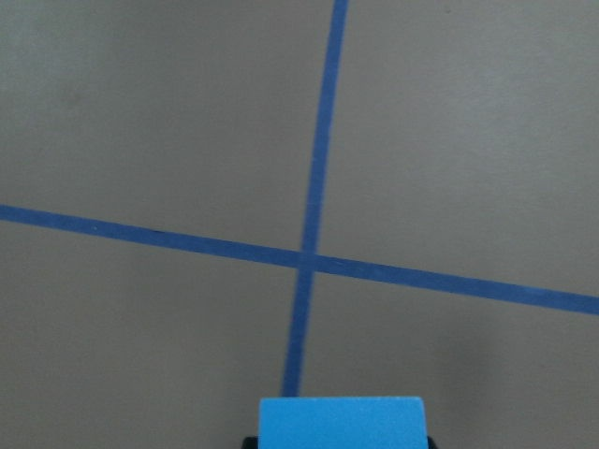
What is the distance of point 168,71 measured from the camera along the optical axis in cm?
30.9

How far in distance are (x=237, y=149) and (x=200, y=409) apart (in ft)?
0.527

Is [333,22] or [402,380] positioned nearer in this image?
[402,380]

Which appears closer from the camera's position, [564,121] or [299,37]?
[564,121]

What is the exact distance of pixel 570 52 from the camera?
0.937 feet

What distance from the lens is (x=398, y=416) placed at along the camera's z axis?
5.46 inches

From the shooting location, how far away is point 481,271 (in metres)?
0.251

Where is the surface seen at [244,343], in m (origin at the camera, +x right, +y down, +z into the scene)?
(-0.032, 0.070, 0.251)

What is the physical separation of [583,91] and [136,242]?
0.994ft

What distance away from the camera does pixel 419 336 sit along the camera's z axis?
24.4 centimetres

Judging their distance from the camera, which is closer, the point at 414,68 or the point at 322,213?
the point at 322,213

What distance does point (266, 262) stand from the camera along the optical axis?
26.3 centimetres

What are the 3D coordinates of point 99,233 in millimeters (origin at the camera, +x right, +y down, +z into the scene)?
(-129, 7, 279)

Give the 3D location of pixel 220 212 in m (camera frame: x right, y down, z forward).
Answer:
(-0.051, -0.006, 0.275)

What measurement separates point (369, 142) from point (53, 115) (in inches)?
8.77

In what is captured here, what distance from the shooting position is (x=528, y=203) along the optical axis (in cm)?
25.9

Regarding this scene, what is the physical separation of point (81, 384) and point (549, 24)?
0.379 metres

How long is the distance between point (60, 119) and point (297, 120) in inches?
6.63

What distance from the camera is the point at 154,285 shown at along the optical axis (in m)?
0.266

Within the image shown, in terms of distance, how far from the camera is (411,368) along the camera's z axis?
0.239m

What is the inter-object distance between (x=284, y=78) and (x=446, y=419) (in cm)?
23.4

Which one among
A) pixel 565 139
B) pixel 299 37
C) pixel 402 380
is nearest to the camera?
pixel 402 380

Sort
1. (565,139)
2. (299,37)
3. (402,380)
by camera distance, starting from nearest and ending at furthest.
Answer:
(402,380) < (565,139) < (299,37)
